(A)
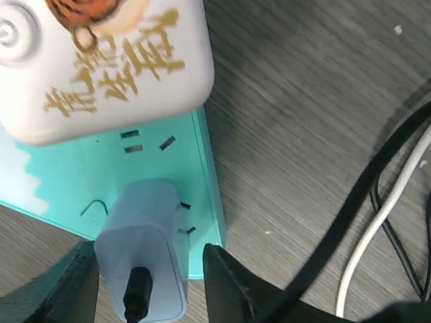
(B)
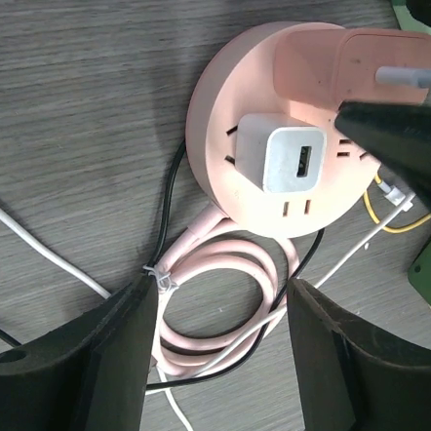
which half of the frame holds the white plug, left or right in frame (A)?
left

